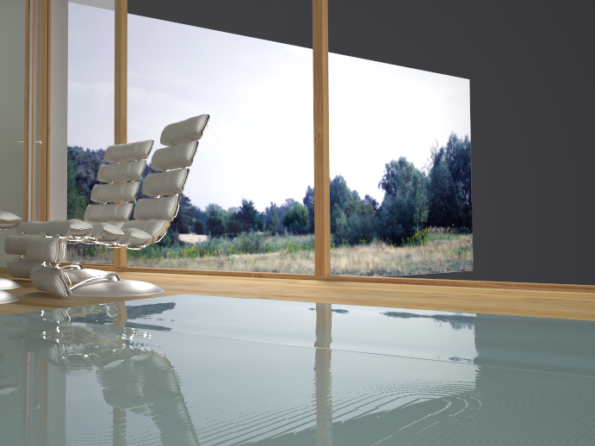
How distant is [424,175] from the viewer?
4.63 metres

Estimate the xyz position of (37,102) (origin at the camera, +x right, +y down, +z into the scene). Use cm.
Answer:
(-210, -98, 601)

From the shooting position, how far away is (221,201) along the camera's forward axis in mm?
5475

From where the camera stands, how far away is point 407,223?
469 cm

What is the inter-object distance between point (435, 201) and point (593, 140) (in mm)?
934

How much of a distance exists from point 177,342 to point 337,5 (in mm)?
3212

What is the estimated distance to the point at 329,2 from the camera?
4.98m

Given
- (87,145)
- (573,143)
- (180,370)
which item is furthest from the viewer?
(87,145)

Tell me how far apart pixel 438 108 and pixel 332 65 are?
2.63 ft

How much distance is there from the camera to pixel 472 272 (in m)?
4.48

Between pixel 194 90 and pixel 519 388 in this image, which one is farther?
pixel 194 90

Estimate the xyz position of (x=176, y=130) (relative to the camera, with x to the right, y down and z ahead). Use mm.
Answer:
(-694, -529, 4311)

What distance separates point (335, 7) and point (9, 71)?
3256mm

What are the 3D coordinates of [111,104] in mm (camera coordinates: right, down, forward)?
(-5189, -3302, 20911)

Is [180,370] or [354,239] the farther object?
[354,239]

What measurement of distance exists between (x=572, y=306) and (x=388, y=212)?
1.53 metres

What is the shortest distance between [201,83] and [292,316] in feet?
9.80

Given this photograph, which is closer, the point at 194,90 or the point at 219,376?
the point at 219,376

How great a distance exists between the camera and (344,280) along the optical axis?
4.91m

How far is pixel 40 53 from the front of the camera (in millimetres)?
6219

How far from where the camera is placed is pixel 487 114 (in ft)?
14.5

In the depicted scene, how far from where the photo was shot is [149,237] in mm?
3925

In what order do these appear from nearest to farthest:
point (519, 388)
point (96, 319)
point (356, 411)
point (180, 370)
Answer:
point (356, 411) → point (519, 388) → point (180, 370) → point (96, 319)
